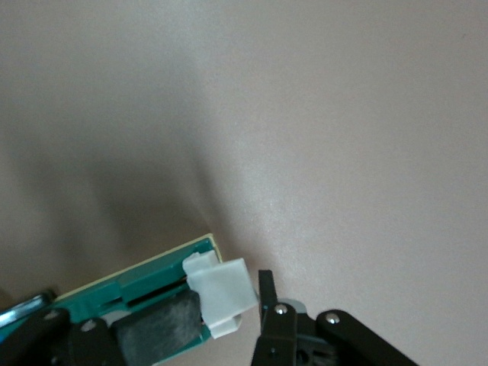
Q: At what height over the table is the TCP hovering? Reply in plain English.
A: The fingertips are 1.0 inches off the table.
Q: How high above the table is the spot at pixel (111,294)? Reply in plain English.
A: Measured up from the table, the spot at pixel (111,294) is at 1.2 inches.
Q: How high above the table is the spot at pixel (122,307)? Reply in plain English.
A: The spot at pixel (122,307) is 1.5 inches above the table.
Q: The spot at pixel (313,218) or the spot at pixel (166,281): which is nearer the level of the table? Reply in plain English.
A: Of the spot at pixel (313,218) and the spot at pixel (166,281), the spot at pixel (313,218) is lower.
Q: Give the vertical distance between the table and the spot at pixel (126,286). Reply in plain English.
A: The spot at pixel (126,286) is 1.8 inches above the table.
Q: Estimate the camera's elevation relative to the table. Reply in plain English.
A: The camera is 7.5 inches above the table.
